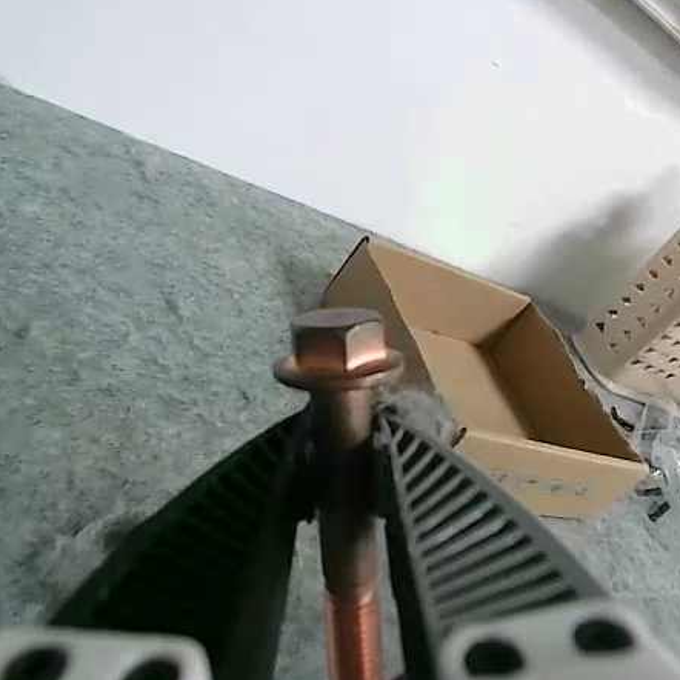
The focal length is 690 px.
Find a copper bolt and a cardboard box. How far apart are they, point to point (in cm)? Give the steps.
Copper bolt: at (340, 359), depth ≈ 11.7 cm
Cardboard box: at (474, 340), depth ≈ 49.8 cm
Gap in the image plane ≈ 8.2 cm
Depth gap = 49.8 - 11.7 = 38.1 cm
Straight-line distance = √(gap in the image plane² + depth gap²) = √(8.2² + 38.1²) = 39.0 cm
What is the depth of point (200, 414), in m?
0.292
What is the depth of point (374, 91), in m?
0.484
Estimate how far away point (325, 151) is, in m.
0.499
